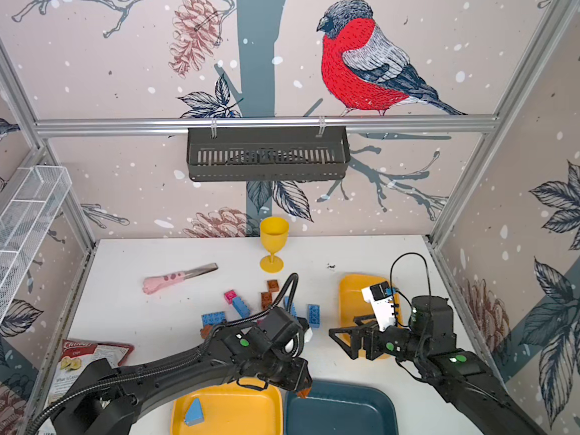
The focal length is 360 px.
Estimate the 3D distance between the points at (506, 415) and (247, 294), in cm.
70.0
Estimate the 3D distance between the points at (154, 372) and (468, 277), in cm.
103.7
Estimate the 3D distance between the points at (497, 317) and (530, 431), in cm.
60.1
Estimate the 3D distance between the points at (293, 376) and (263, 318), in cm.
13.9
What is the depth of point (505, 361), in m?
0.957
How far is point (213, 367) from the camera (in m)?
0.547
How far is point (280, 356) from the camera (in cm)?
68.5
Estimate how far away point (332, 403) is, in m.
0.880
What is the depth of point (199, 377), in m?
0.532
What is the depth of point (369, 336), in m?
0.703
